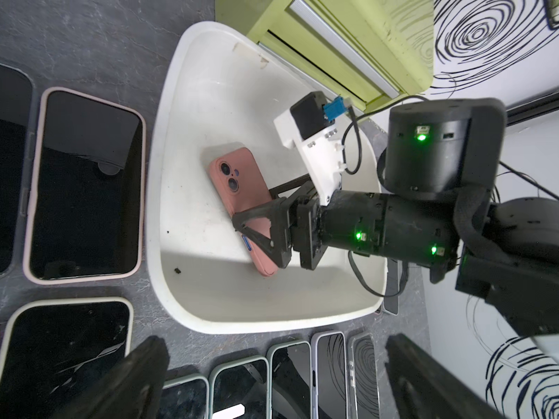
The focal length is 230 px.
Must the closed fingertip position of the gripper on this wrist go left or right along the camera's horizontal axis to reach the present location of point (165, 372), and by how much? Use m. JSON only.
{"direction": "left", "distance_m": 0.045}

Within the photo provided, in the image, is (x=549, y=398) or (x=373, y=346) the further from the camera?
(x=549, y=398)

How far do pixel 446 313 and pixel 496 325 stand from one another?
0.341 ft

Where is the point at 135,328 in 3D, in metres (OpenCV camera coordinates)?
(-0.131, 0.101, 0.208)

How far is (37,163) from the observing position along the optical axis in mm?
177

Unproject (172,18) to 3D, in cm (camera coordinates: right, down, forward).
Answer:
(-13.2, -22.0, 28.7)

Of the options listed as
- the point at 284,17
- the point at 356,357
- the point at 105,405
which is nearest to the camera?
the point at 105,405

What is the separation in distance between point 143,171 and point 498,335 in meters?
0.831

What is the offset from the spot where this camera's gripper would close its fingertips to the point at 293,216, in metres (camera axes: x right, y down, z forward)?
(0.015, -0.045, 0.123)

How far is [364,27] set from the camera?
0.261 m

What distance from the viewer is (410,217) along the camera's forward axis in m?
0.180

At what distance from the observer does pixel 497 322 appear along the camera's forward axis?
1.940 ft

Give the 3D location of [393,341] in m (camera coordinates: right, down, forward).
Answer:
(0.044, 0.048, 0.091)

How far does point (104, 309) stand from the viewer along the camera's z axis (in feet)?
0.618

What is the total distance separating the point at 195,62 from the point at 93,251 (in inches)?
7.55

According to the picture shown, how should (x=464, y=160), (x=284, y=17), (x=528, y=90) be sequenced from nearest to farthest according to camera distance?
(x=464, y=160) < (x=284, y=17) < (x=528, y=90)

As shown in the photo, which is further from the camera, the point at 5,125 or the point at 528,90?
the point at 528,90

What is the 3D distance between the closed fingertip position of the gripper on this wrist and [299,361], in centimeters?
27.2

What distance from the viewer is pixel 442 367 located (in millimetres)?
72

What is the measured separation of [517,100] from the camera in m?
0.614

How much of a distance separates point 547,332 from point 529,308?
1.4cm

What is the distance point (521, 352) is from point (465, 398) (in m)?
0.762

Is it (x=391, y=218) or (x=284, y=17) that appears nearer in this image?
(x=391, y=218)

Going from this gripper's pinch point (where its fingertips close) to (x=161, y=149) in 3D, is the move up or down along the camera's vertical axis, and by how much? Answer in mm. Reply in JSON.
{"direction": "up", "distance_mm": 92}

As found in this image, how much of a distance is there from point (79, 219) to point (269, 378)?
0.840 ft

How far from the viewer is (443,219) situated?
0.549 ft

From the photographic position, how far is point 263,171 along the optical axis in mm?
334
